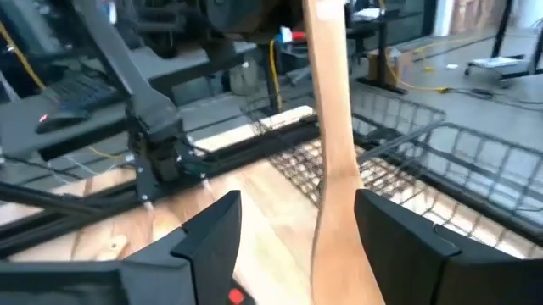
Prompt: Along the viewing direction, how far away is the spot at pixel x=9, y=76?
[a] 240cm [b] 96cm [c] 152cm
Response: a

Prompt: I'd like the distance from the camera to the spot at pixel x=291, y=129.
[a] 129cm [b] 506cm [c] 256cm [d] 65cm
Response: d

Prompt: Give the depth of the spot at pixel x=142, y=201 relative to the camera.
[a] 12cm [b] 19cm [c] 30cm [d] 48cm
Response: d

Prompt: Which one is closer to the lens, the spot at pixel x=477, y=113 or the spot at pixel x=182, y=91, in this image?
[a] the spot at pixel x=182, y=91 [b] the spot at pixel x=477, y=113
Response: b

